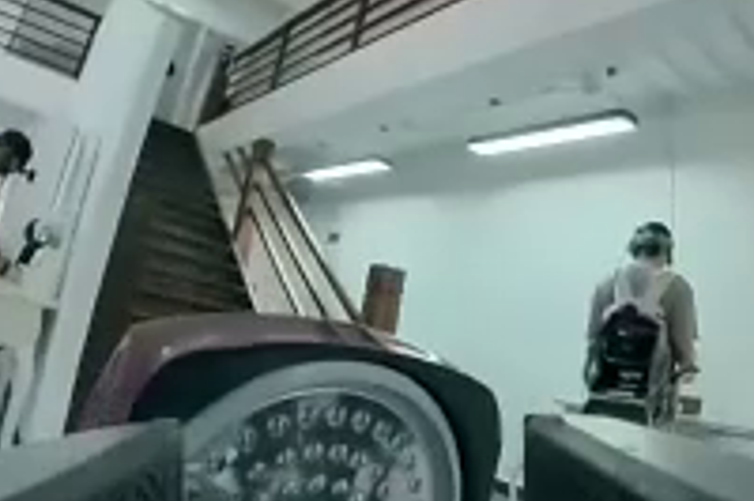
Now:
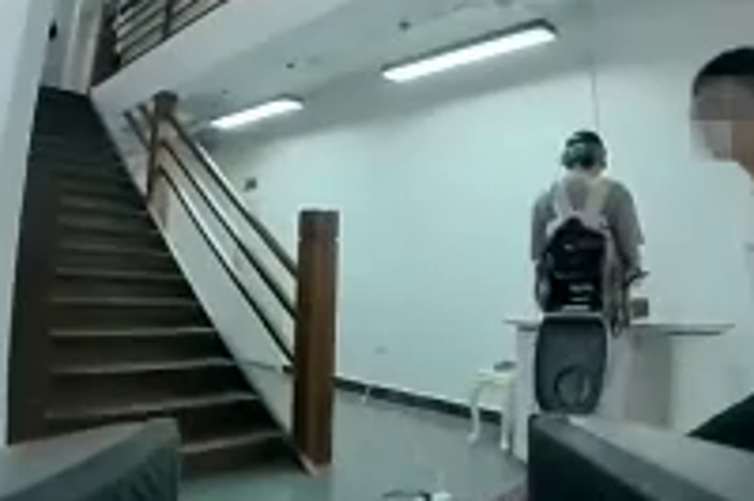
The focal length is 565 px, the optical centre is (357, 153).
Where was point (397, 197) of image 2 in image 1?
[469, 267]
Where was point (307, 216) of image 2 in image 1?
[375, 270]
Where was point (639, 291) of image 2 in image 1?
[689, 387]
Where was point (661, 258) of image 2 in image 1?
[719, 358]
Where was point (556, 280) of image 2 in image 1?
[606, 364]
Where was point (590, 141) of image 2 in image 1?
[658, 231]
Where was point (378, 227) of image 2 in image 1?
[447, 294]
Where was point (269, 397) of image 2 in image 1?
hidden
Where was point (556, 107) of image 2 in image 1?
[633, 196]
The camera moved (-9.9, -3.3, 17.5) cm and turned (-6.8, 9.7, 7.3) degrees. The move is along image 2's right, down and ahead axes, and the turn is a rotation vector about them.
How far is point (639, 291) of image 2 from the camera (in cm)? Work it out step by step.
Same point in image 1: (689, 387)
Lens distortion: too large to triangulate
Estimated depth ≈ 281.2 cm
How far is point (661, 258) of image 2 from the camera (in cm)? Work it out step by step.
Same point in image 1: (719, 358)
Lens distortion: too large to triangulate
Estimated depth ≈ 275.5 cm
